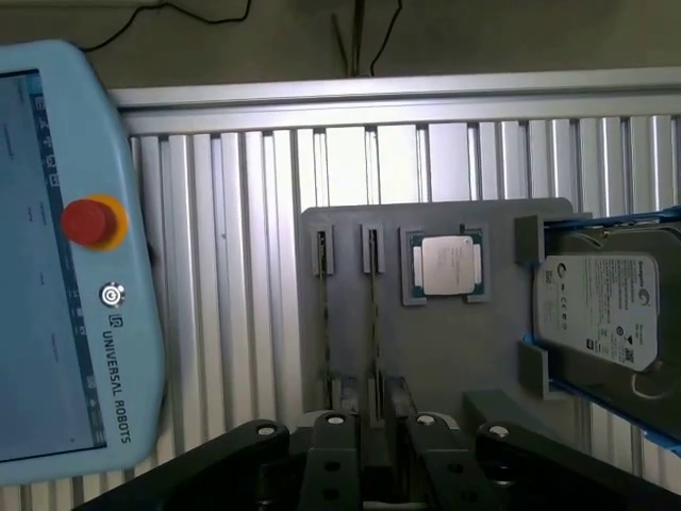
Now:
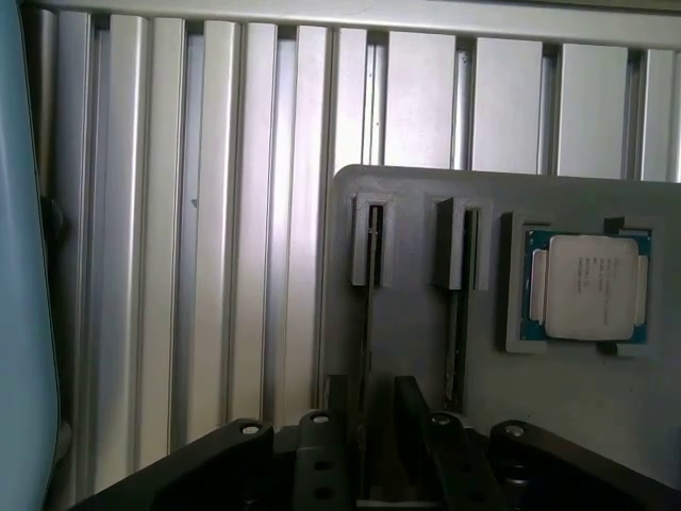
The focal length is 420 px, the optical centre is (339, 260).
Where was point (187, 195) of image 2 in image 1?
[219, 232]
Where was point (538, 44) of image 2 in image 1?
[413, 125]
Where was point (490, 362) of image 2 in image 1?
[398, 312]
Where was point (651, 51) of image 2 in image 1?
[481, 123]
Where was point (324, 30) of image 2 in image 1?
[288, 131]
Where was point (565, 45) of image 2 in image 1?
[429, 124]
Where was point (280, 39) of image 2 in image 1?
[264, 139]
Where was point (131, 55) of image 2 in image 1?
[181, 157]
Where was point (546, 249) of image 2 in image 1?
[420, 246]
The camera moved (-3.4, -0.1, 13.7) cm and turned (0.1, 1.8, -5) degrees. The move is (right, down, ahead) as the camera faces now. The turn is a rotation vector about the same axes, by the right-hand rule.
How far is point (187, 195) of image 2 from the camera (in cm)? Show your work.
In image 1: (219, 232)
Lens distortion: small
Without the rotation = (219, 232) rotated by (-0.1, -1.8, 5) degrees = (208, 221)
Parallax in y = 221 - 195 = 26 px
Pixels from centre = 221 - 260 = -39 px
Depth = (focal length × move down - pixels from centre × move ahead) / parallax = (420 × (-0.1) - (-39) × 13.7) / 26 = (-42 - (-534.3)) / 26 = 492.3 / 26 = 18.9 cm
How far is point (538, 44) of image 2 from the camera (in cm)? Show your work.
In image 1: (413, 125)
Lens distortion: small
Without the rotation = (413, 125) rotated by (-0.1, -1.8, 5) degrees = (411, 133)
Parallax in x = 411 - 538 = -127 px
Pixels from centre = 411 - 339 = 72 px
Depth = (focal length × move right - pixels from centre × move ahead) / parallax = (420 × (-3.4) - 72 × 13.7) / (-127) = (-1428 - 986.4) / (-127) = -2414.4 / (-127) = 19.0 cm
